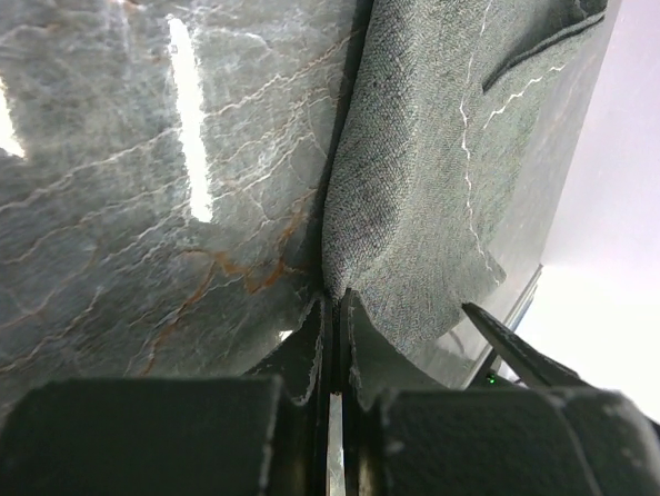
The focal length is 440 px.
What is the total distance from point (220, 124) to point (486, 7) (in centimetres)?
14.8

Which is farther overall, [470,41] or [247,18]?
[470,41]

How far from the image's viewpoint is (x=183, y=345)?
118mm

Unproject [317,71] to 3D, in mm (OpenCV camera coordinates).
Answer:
(-4, -50, 123)

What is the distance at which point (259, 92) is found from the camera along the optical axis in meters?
0.109

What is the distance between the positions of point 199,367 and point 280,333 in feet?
0.114

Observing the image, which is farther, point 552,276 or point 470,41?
point 552,276

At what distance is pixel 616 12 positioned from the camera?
1.716 ft

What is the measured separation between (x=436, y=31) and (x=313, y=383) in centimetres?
13.3

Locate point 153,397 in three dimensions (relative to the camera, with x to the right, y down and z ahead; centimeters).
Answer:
(-1.4, 1.2, 3.4)

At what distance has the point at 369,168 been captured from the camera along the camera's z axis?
0.143 meters

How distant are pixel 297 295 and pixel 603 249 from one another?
2.281ft

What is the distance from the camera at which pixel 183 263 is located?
0.356 feet

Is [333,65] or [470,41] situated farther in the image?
[470,41]

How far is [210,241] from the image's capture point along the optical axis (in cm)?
11.3

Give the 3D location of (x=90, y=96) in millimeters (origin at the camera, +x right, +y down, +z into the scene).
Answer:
(-43, -27, 78)

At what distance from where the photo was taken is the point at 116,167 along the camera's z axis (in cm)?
8.6

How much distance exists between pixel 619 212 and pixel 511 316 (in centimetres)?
23.2

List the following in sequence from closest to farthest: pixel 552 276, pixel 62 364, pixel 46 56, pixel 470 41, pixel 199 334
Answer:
pixel 46 56
pixel 62 364
pixel 199 334
pixel 470 41
pixel 552 276

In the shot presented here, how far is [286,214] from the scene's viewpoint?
13.4 cm

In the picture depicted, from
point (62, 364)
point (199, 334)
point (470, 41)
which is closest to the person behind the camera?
point (62, 364)

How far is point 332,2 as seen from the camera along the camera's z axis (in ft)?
0.390
